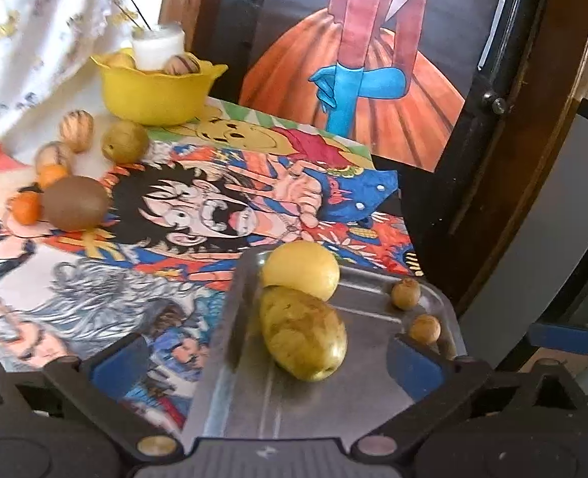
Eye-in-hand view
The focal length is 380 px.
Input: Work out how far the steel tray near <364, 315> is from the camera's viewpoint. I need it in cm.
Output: About 31.8 cm from the camera.
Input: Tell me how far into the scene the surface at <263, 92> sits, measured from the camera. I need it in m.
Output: I'd estimate 0.902 m.
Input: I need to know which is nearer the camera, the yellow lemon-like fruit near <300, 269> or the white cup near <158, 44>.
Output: The yellow lemon-like fruit, I think.
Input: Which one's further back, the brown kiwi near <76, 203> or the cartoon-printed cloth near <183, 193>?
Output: That would be the cartoon-printed cloth.
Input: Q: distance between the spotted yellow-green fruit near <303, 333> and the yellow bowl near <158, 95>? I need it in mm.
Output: They're about 418 mm apart.
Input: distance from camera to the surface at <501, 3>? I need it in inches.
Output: It's 30.2 in away.
